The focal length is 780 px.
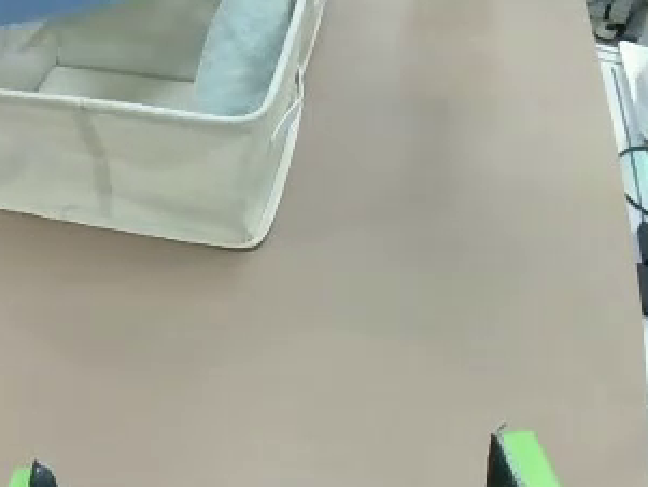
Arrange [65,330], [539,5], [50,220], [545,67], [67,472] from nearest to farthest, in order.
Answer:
[67,472] → [65,330] → [50,220] → [545,67] → [539,5]

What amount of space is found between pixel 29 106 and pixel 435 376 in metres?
0.370

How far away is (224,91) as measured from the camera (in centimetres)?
63.6

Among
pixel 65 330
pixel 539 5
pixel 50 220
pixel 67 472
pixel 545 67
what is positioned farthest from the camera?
pixel 539 5

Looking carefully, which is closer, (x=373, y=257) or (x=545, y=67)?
(x=373, y=257)

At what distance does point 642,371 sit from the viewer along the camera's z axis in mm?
607

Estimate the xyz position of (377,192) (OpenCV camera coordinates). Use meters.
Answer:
(0.049, -0.046, 0.707)

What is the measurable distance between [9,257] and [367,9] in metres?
0.520

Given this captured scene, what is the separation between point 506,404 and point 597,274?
167 millimetres

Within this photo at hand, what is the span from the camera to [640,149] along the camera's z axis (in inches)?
40.21

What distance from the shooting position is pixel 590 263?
0.679m

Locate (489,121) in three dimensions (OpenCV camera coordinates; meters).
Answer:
(0.173, -0.124, 0.790)

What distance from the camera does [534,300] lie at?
0.644 metres

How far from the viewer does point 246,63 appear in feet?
2.093

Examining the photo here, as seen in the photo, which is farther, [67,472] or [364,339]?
[364,339]

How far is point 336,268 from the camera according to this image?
0.646 meters

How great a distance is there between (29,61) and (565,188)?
0.545 meters

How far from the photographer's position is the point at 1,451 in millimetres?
503

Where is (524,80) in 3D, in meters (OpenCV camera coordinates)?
(0.227, -0.179, 0.844)

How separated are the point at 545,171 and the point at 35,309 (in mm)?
493

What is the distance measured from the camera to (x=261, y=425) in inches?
21.41

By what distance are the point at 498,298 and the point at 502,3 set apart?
18.75 inches

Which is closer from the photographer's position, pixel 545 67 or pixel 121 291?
pixel 121 291
